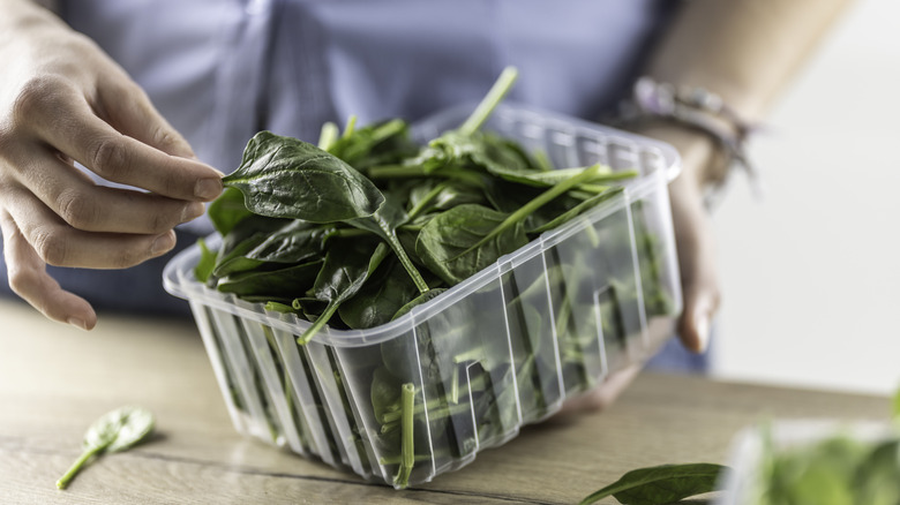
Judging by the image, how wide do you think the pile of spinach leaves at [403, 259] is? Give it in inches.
The breadth of the pile of spinach leaves at [403, 259] is about 6.2 inches.
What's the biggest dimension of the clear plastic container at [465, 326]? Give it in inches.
Physically, the clear plastic container at [465, 326] is about 6.4 inches in length.
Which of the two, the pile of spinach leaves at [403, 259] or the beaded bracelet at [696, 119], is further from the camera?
Between the pile of spinach leaves at [403, 259] and the beaded bracelet at [696, 119], the greater distance from the camera belongs to the beaded bracelet.
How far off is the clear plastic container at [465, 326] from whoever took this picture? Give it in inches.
The clear plastic container at [465, 326] is at a depth of 16.4 inches.
